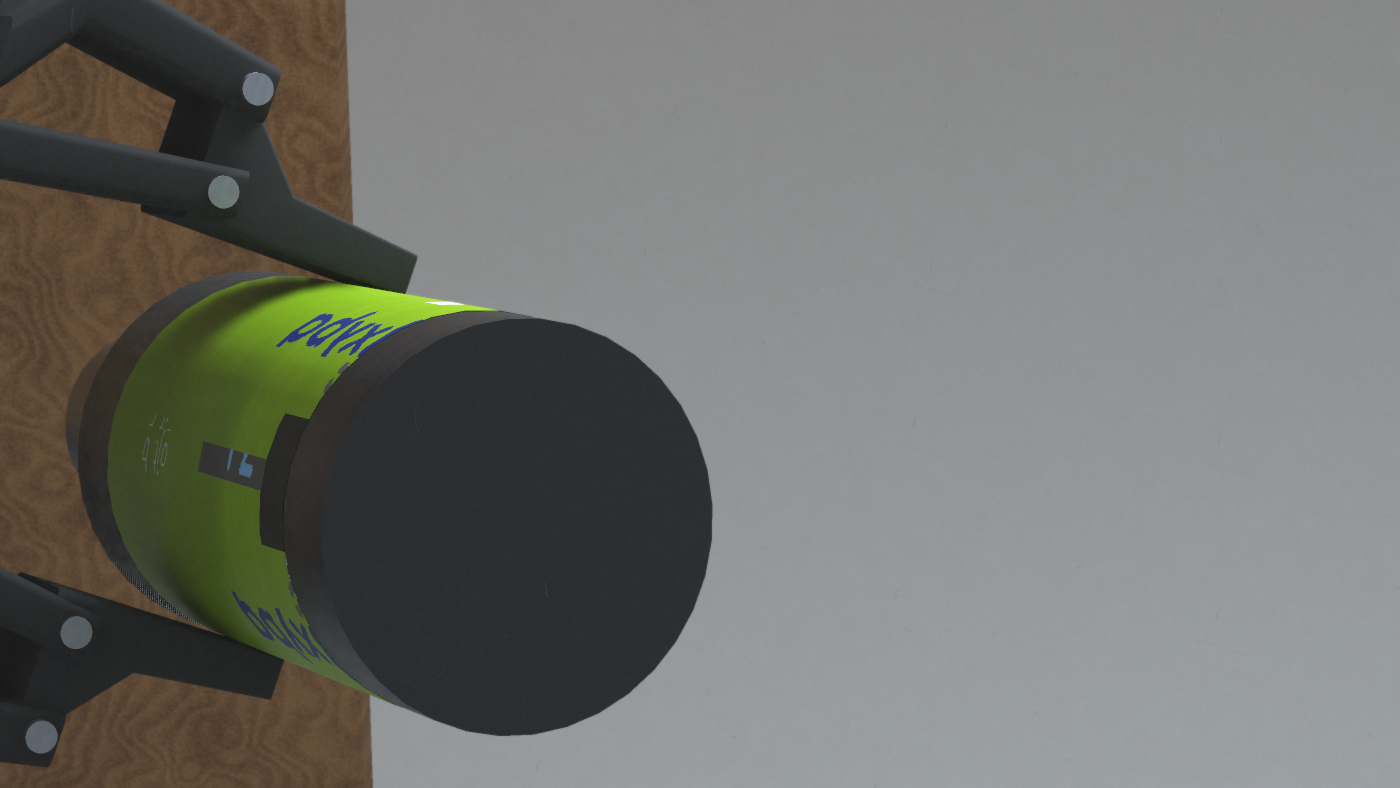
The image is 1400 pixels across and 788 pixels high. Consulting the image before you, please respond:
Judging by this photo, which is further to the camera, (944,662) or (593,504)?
(944,662)

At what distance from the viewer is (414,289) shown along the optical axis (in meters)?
2.562

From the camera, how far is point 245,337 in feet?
2.091

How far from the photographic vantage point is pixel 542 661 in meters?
0.594

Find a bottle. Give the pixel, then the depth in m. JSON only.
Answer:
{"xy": [399, 493], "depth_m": 0.585}

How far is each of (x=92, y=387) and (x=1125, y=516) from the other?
1.732 m

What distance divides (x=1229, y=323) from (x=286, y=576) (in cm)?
197.5

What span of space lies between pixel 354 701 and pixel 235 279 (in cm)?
119.6

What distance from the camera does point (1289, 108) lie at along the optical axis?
9.002ft

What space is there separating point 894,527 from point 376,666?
1792mm

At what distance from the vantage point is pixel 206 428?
24.72 inches

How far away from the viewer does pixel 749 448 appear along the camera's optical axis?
7.978 feet

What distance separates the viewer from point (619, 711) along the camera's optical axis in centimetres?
223.7

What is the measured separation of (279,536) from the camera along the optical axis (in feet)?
1.955

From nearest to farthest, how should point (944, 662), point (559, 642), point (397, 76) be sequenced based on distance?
point (559, 642)
point (944, 662)
point (397, 76)

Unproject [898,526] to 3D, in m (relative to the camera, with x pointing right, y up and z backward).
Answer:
(0.102, -0.068, -2.372)

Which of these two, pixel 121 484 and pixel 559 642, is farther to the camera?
pixel 121 484

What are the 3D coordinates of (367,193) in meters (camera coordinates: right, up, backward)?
(-0.190, 0.115, -2.649)
